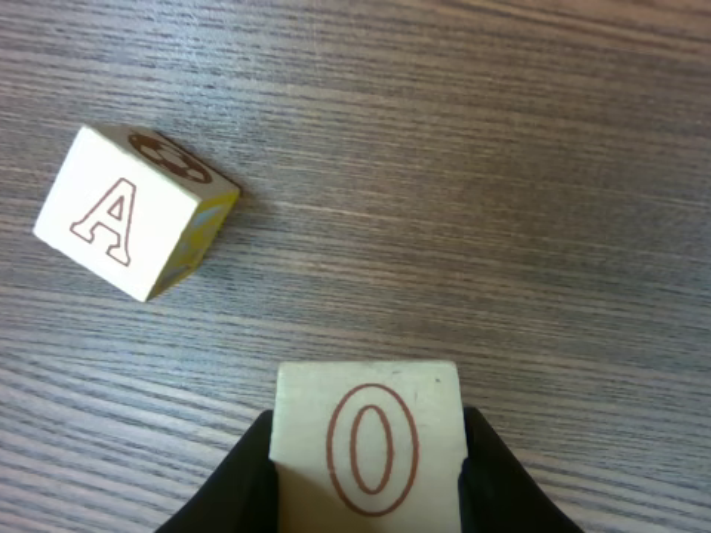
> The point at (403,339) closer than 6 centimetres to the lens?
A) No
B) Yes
A
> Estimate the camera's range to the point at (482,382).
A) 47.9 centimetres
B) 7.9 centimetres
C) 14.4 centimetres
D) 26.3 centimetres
C
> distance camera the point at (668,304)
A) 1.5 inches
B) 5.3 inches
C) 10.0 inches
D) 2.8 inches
B
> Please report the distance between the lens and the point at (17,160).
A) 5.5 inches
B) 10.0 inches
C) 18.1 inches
A
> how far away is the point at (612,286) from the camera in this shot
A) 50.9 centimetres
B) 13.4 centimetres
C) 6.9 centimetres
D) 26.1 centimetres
B
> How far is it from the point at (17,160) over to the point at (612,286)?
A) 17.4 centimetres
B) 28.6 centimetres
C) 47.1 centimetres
A
